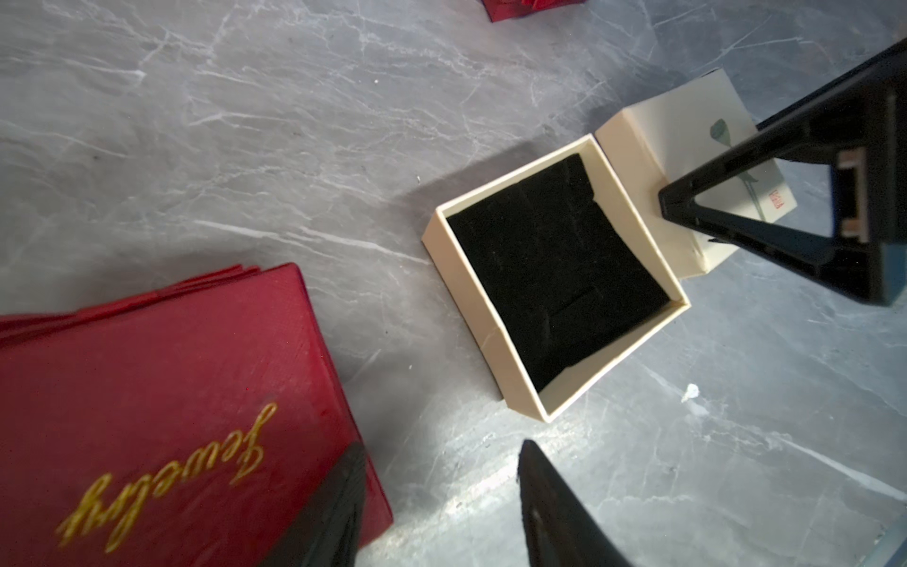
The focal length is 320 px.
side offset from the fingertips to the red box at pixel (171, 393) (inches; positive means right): -3.0
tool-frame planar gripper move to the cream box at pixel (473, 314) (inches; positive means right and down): (0.5, -0.6)
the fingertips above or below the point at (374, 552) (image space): above
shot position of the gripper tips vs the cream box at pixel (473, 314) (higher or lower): lower
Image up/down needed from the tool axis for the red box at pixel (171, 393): up
